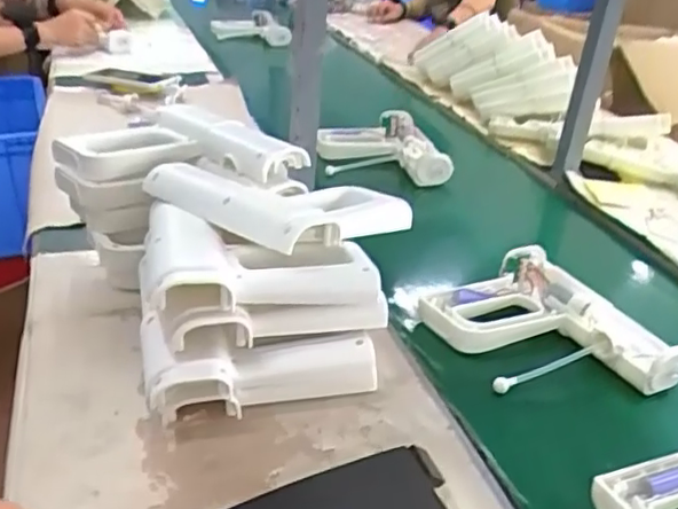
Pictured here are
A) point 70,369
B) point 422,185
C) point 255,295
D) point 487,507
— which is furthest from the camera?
point 422,185

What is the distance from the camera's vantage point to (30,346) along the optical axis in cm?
63.7

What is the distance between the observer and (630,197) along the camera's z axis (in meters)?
1.049

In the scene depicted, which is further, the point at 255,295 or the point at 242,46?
the point at 242,46

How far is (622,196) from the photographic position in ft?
3.453

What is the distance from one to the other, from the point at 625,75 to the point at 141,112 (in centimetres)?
103.1

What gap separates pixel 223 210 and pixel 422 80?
39.28 inches

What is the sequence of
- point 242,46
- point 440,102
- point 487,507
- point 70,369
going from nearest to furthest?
1. point 487,507
2. point 70,369
3. point 440,102
4. point 242,46

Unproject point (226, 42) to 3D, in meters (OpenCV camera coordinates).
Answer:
(-0.312, -0.586, 1.946)

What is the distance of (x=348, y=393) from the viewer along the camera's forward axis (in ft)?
1.975

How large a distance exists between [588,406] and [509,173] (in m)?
0.627

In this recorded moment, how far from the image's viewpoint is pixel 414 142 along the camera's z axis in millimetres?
1133

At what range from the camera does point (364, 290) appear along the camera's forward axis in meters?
0.576

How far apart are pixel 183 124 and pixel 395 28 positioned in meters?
1.504

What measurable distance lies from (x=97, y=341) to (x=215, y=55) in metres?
1.533

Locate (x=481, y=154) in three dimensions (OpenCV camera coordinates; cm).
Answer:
(25.0, -17.5, 121.5)

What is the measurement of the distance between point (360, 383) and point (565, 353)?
0.714 feet

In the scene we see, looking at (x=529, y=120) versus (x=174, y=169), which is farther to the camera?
(x=529, y=120)

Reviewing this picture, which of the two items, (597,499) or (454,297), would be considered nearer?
(597,499)

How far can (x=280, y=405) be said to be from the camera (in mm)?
594

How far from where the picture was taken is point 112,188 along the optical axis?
703 mm

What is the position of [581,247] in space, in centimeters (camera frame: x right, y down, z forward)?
(35.5, -1.1, 101.5)

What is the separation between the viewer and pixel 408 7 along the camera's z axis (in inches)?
93.34
